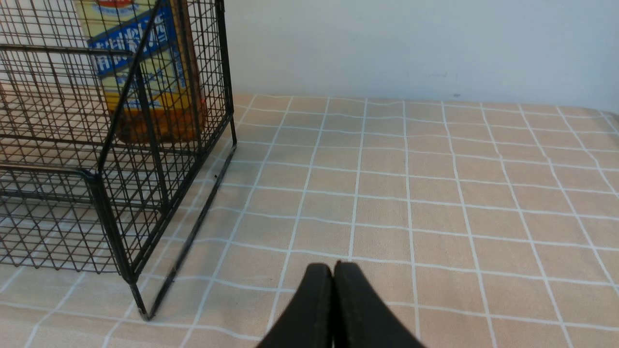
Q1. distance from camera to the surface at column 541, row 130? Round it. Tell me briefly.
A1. I'd say 0.66 metres.

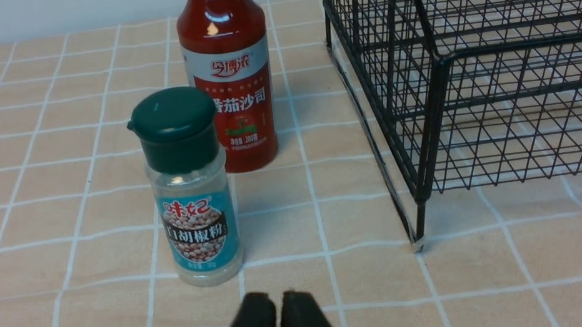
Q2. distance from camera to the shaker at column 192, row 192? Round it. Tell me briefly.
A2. I'd say 0.25 metres.

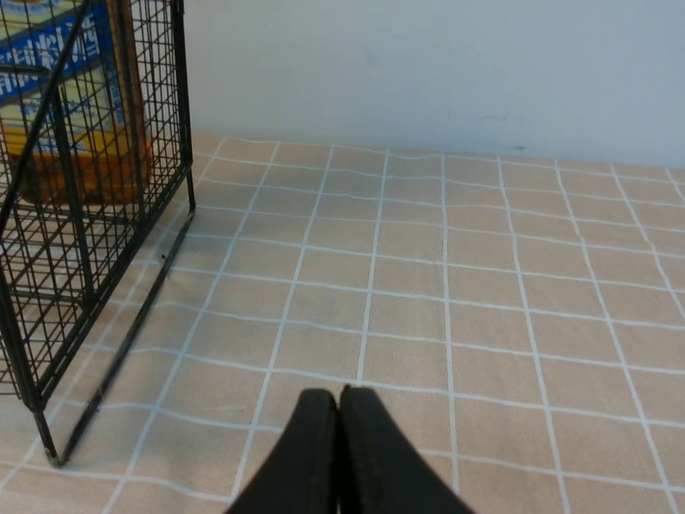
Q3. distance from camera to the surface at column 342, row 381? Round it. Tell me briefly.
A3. I'd say 0.44 metres.

